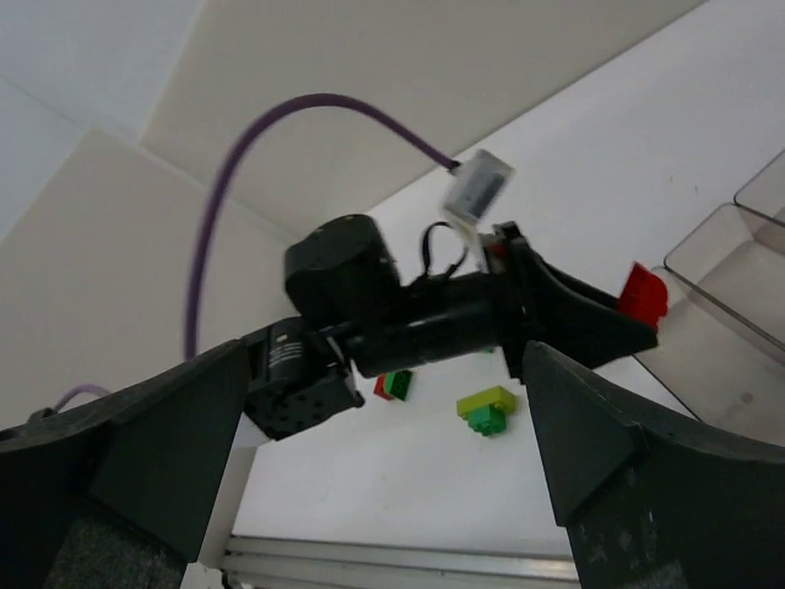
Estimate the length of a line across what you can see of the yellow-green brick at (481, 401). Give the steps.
Physical size ~ 6.9 cm
Opposite edges: (457, 405), (516, 397)
Size in the image = sqrt((516 - 457)**2 + (405 - 397)**2) = 60 px
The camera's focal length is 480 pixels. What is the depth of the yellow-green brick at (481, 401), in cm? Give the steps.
Depth = focal length * physical size / size in the image = 480 * 6.9 / 60 = 55.2 cm
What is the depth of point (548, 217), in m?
0.674
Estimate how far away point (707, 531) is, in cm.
6.0
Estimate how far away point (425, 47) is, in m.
0.782
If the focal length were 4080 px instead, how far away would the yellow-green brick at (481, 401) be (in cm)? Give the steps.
Depth = focal length * physical size / size in the image = 4080 * 6.9 / 60 = 469.2 cm
